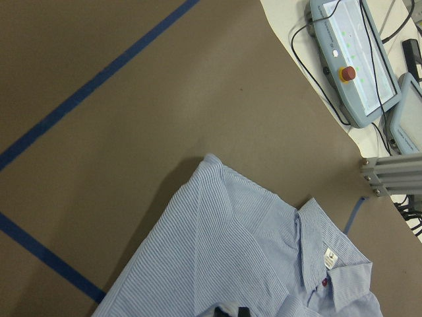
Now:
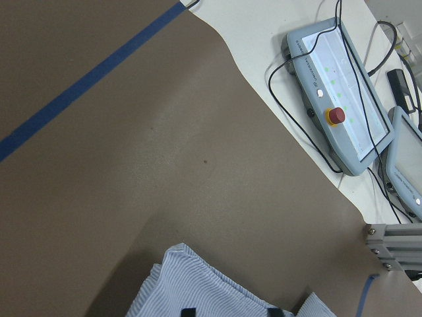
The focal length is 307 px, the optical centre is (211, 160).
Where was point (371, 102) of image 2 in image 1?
[382, 65]
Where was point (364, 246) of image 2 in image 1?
[359, 173]
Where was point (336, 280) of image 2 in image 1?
[334, 194]
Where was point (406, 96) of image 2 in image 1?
[418, 64]
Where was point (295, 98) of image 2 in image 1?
[313, 57]
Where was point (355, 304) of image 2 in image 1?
[347, 214]
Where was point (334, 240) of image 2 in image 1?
[335, 165]
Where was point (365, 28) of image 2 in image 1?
out of view
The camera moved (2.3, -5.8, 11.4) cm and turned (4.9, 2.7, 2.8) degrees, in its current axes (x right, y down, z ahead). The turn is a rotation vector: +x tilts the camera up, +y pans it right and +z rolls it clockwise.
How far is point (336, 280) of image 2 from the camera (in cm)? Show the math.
In image 1: (334, 194)
Lens distortion: small
Corrected for the turn = (334, 194) rotated by (-4.9, -2.7, -2.8) degrees = (321, 214)
Disparity in y = 214 - 280 = -66 px
Pixels from centre = 214 - 160 = 54 px
Depth = (focal length * move down - pixels from centre * move ahead) / disparity = (307 * (-5.8) - 54 * 11.4) / (-66) = (-1780.6 - 615.6) / (-66) = -2396.2 / (-66) = 36.3 cm
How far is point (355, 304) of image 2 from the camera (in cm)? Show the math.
In image 1: (347, 214)
Lens distortion: small
Corrected for the turn = (347, 214) rotated by (-4.9, -2.7, -2.8) degrees = (335, 234)
Disparity in y = 234 - 304 = -70 px
Pixels from centre = 234 - 160 = 74 px
Depth = (focal length * move down - pixels from centre * move ahead) / disparity = (307 * (-5.8) - 74 * 11.4) / (-70) = (-1780.6 - 843.6) / (-70) = -2624.2 / (-70) = 37.5 cm
